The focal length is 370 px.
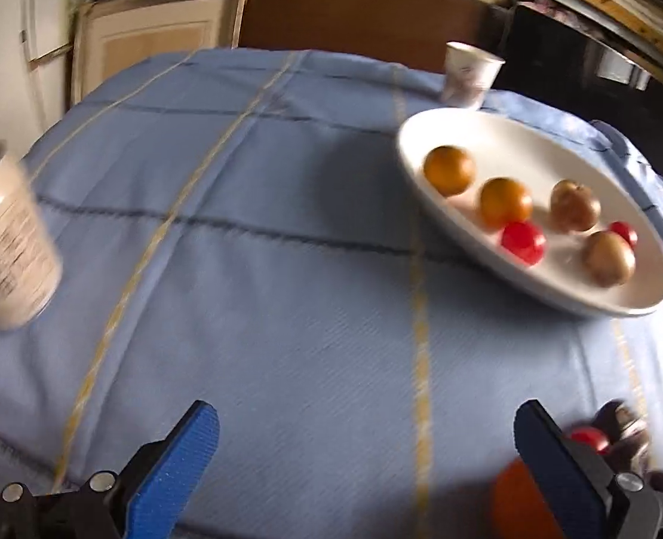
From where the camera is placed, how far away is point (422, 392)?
16.1 cm

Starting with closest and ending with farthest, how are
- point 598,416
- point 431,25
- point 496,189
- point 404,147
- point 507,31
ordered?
1. point 598,416
2. point 496,189
3. point 404,147
4. point 507,31
5. point 431,25

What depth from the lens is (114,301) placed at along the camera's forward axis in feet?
0.573

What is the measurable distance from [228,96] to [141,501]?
1.292 feet

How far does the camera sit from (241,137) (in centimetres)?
30.0

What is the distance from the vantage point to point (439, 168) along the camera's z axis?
23.9cm

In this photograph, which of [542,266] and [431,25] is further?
[431,25]

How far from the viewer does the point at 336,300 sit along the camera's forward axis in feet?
0.630

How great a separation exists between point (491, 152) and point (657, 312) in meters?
0.221

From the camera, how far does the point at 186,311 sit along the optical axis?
0.580ft

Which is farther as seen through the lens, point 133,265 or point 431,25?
point 431,25

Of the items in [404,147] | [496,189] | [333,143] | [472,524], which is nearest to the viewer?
[472,524]

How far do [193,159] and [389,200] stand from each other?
0.515 ft

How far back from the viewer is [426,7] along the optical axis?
970 mm

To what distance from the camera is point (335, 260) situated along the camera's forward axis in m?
0.212

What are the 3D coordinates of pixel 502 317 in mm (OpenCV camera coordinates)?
(100, 27, 197)

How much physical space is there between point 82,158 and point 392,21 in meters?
1.129

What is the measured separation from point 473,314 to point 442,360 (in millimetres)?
39

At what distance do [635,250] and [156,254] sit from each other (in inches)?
14.91

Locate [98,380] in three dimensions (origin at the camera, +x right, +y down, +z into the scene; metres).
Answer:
(-0.113, 0.049, 0.144)

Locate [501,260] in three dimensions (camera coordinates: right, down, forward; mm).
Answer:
(91, -6, 182)

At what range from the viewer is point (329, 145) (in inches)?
12.00
